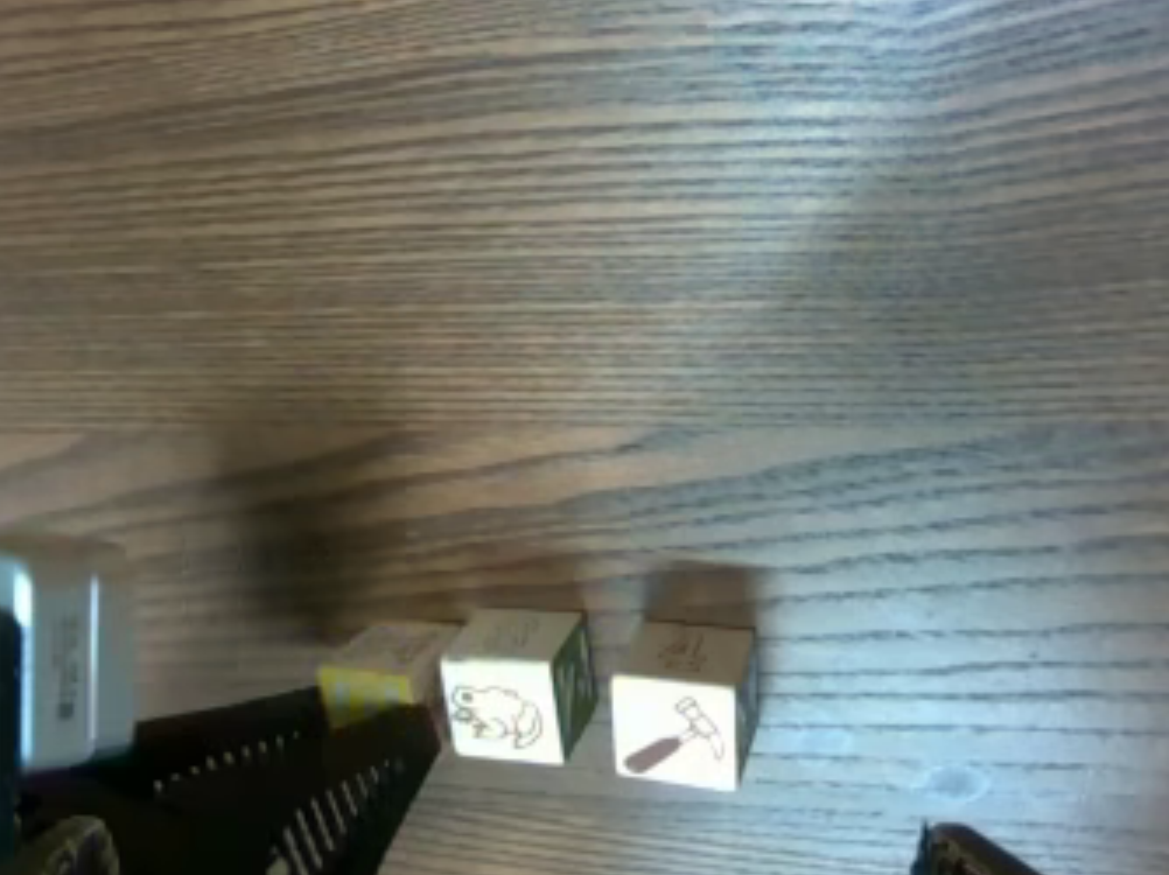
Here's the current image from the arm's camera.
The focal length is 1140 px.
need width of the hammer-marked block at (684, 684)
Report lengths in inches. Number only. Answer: 1.3
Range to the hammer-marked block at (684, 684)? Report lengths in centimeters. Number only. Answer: 26.7
